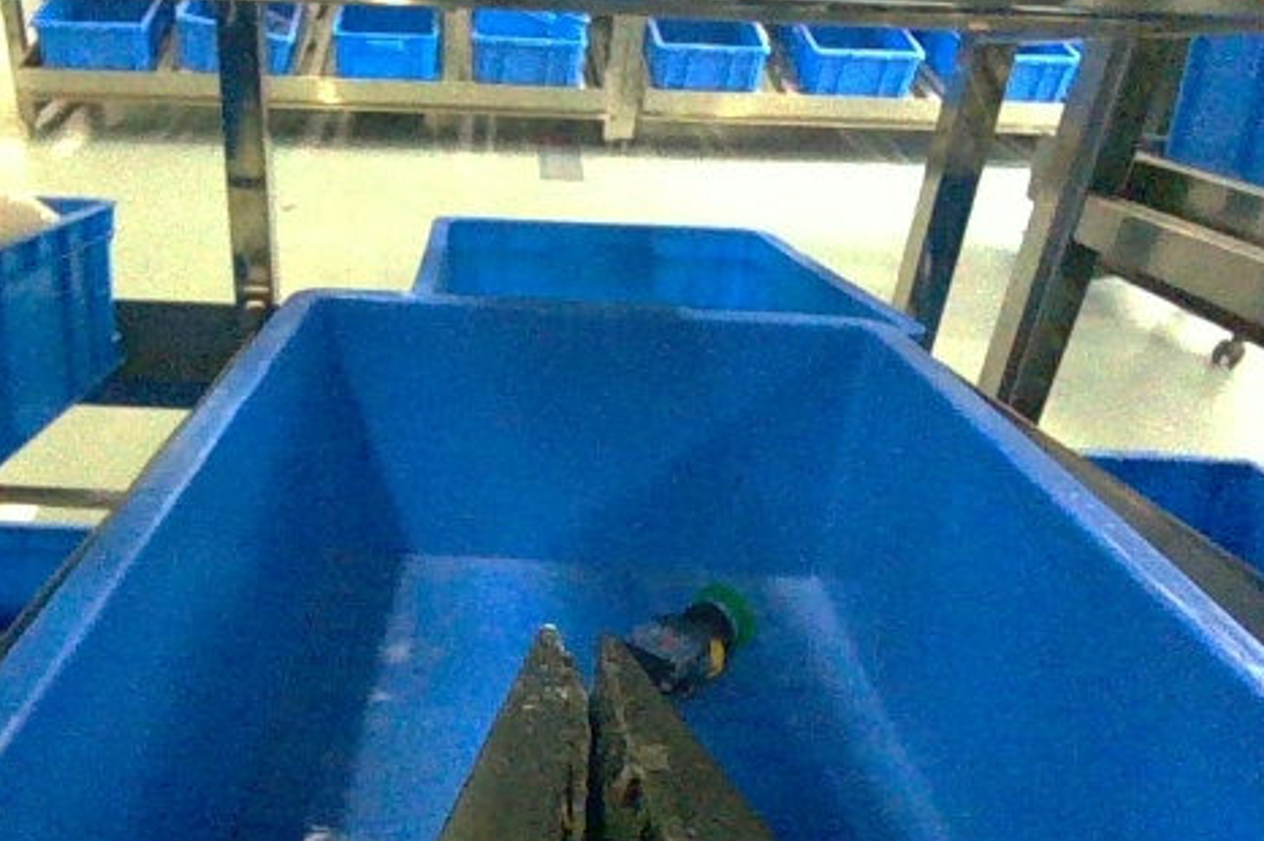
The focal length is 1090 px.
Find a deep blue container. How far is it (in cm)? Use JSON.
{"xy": [481, 259], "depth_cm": 104.8}
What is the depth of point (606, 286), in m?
1.052
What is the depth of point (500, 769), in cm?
7.9
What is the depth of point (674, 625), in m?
0.558
